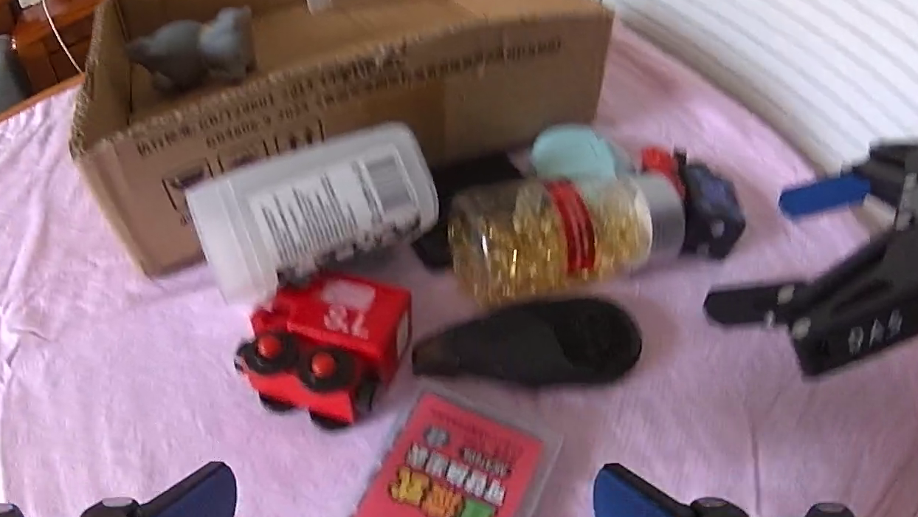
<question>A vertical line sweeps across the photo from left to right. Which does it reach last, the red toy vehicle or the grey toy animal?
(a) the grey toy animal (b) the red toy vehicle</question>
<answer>b</answer>
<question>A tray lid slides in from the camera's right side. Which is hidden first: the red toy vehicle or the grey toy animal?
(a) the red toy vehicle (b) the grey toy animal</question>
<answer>a</answer>
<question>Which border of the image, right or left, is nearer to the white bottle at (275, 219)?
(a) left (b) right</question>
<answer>a</answer>
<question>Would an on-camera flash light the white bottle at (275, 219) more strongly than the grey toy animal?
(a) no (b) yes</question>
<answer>b</answer>
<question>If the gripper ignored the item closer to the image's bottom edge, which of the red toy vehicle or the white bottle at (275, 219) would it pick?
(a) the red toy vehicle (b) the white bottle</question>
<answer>b</answer>
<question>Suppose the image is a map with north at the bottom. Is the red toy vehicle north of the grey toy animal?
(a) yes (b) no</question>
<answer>a</answer>
